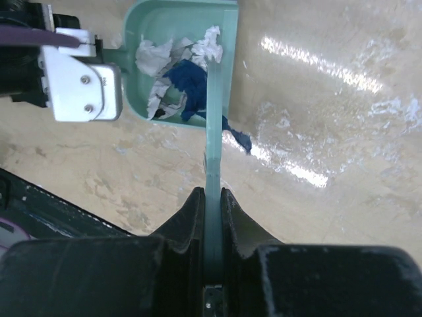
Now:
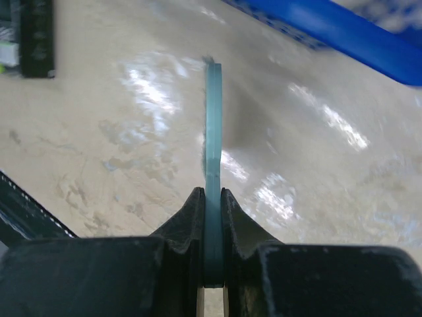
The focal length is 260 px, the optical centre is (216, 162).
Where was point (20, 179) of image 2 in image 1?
[55, 188]
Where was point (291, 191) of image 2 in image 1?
[284, 114]
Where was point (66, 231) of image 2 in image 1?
[104, 223]
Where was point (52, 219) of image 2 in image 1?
[90, 216]
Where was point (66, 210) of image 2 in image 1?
[98, 203]
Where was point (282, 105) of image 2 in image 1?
[247, 34]
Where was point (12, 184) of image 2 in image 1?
[50, 195]
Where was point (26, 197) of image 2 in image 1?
[63, 202]
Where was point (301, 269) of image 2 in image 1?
on the gripper
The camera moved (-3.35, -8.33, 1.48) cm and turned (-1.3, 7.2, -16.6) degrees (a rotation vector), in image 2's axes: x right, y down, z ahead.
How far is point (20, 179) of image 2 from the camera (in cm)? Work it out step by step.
In image 1: (55, 188)
Lens distortion: small
With the camera's turn undone = (55, 188) rotated by (1.3, -7.2, 16.6) degrees = (6, 128)
Parallax in y = 128 - 179 = -51 px
Pixels from centre = 128 - 162 = -34 px
Depth = (focal length * move down - pixels from centre * move ahead) / parallax = (260 * (-8.33) - (-34) * 1.48) / (-51) = (-2165.8 - (-50.32)) / (-51) = -2115.48 / (-51) = 41.5 cm
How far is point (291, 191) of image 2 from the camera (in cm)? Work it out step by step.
In image 1: (284, 114)
Lens distortion: small
With the camera's turn undone = (284, 114) rotated by (1.3, -7.2, 16.6) degrees = (262, 126)
Parallax in y = 126 - 191 = -65 px
Pixels from centre = 126 - 162 = -36 px
Depth = (focal length * move down - pixels from centre * move ahead) / parallax = (260 * (-8.33) - (-36) * 1.48) / (-65) = (-2165.8 - (-53.28)) / (-65) = -2112.52 / (-65) = 32.5 cm
